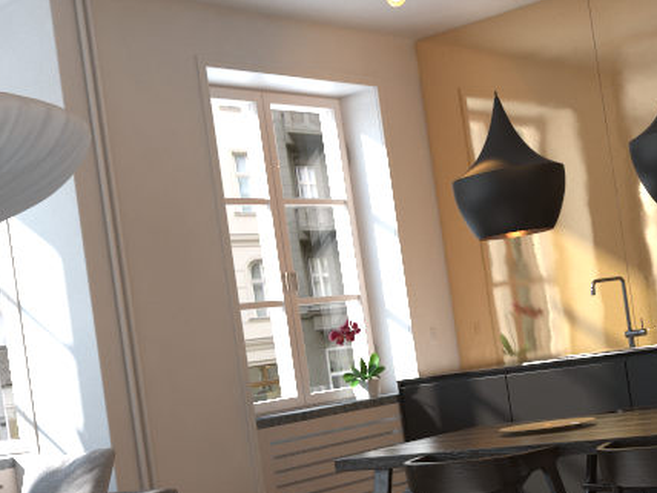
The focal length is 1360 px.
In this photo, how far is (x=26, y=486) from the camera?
16.7 feet

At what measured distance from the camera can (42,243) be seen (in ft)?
18.9

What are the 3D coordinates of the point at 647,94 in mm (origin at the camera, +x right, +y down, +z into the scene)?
(1605, -761, 7211)

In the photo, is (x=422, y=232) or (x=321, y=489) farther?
(x=422, y=232)

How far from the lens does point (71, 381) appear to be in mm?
5677

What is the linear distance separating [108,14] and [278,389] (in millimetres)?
46292

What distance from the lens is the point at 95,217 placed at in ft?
18.7

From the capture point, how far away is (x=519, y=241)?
7.64 metres

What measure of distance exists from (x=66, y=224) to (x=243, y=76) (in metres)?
1.49

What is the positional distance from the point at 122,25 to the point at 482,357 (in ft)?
9.71

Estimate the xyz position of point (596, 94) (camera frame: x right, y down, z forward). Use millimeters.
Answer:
(1383, -781, 7370)

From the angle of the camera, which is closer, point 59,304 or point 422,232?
point 59,304

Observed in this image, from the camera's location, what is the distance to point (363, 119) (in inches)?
301

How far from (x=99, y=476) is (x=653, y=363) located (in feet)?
9.19

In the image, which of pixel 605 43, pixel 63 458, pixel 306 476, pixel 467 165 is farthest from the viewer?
pixel 467 165

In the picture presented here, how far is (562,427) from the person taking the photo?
5003 millimetres

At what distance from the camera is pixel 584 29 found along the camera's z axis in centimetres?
741

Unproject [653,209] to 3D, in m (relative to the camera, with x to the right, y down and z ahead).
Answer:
(1.65, -0.18, 7.20)

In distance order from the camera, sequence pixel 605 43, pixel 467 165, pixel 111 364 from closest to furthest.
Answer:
pixel 111 364
pixel 605 43
pixel 467 165

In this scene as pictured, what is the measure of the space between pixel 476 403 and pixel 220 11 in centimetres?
234

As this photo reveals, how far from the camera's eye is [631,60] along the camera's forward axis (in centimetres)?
726

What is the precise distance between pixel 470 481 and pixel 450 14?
3762 mm

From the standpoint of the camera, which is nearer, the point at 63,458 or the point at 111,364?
the point at 63,458
